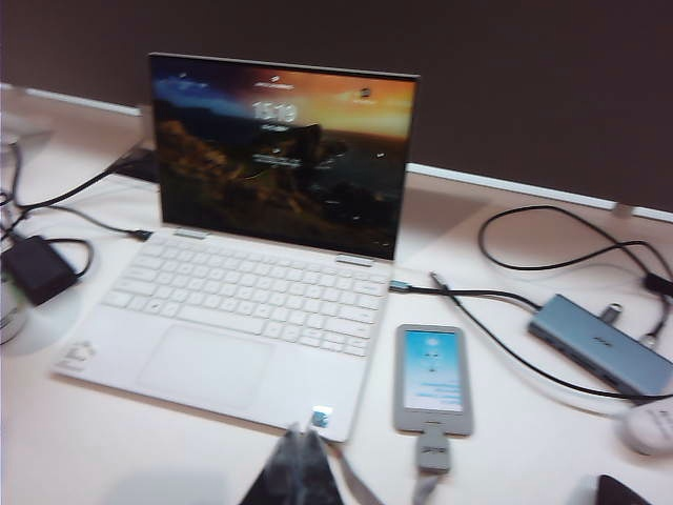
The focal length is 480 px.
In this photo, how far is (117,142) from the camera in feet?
2.46

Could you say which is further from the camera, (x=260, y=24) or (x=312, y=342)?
(x=260, y=24)

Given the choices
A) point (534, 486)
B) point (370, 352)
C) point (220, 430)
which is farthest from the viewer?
point (370, 352)

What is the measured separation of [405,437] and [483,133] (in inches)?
14.29

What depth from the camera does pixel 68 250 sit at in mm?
581

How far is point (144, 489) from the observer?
385 mm

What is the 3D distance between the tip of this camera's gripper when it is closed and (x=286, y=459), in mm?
11

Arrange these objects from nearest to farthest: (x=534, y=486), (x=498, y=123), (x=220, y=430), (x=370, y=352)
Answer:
1. (x=534, y=486)
2. (x=220, y=430)
3. (x=370, y=352)
4. (x=498, y=123)

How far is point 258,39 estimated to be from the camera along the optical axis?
608 mm

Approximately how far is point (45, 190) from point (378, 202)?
47.7 centimetres

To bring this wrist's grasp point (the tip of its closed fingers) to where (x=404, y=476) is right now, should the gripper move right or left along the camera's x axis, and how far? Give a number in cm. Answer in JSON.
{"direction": "right", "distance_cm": 5.8}

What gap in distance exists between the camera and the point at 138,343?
0.48 m

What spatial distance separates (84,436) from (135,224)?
277mm

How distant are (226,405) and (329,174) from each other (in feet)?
0.84

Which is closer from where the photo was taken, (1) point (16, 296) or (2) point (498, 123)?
(1) point (16, 296)

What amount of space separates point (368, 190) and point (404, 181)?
0.132ft

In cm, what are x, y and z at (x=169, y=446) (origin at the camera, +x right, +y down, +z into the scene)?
(-14.7, 16.6, 40.9)

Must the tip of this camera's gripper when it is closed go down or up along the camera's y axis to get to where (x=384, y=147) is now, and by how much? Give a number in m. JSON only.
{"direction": "up", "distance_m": 0.144}

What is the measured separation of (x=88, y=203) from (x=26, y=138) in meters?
0.23

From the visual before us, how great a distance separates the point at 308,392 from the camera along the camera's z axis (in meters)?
0.43

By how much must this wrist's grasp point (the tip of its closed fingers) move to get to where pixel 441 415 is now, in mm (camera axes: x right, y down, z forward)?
(94, 105, 320)

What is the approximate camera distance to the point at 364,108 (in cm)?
48.5

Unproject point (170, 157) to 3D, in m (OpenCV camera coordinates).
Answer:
(-0.202, -0.110, 0.565)

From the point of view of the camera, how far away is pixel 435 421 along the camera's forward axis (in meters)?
0.41

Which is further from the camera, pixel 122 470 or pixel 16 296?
pixel 16 296

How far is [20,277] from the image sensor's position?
0.53 metres

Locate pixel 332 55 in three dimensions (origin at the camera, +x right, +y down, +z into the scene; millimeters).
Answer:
(-12, -237, 582)
